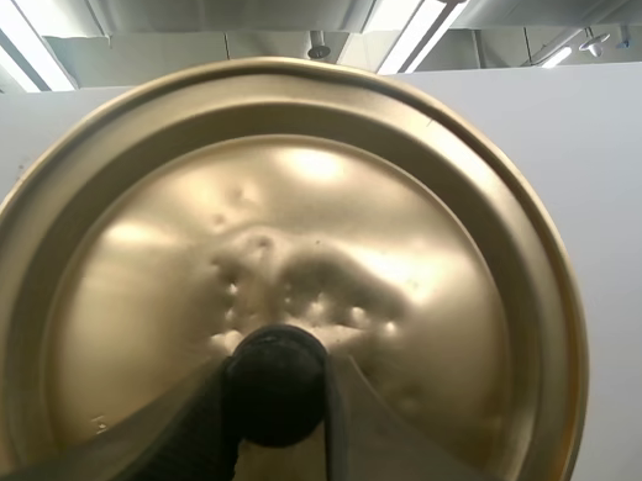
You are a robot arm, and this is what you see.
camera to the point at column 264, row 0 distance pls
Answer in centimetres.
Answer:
Somewhere near 235.1 centimetres.
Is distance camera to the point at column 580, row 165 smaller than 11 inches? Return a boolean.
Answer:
False
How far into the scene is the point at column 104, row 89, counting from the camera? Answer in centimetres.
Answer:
41.0 centimetres from the camera.
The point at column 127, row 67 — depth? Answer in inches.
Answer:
Looks like 104.9 inches.
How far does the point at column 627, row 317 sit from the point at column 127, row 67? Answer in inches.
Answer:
Roughly 109.5 inches in a straight line.
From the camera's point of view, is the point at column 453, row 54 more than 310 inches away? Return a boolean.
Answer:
False
